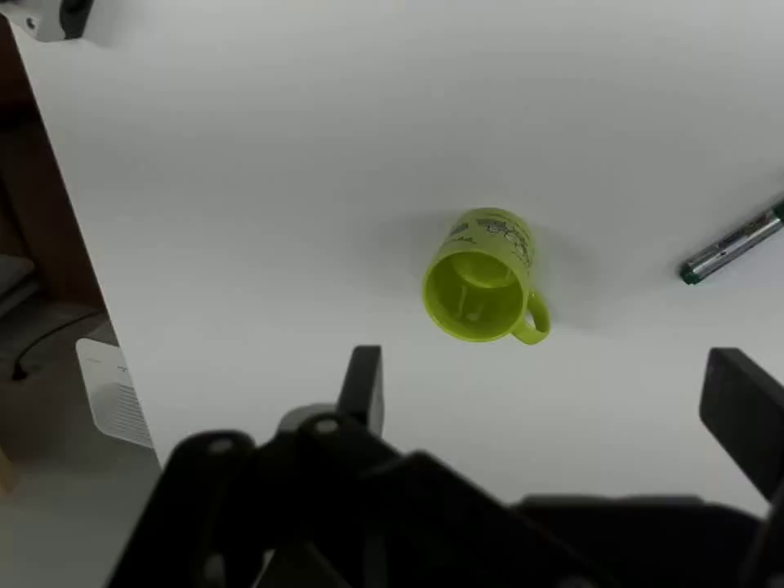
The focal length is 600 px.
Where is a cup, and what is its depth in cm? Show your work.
Location: (480, 295)
Edges: (486, 208), (486, 340)
Size in pixels = 340 - 208 = 132 px
True size ~ 12.0 cm
Depth = focal length * true size / size in pixels = 600 * 12.0 / 132 = 54.5 cm
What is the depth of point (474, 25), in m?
0.476
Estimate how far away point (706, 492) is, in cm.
66.1
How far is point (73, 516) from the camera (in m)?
1.127
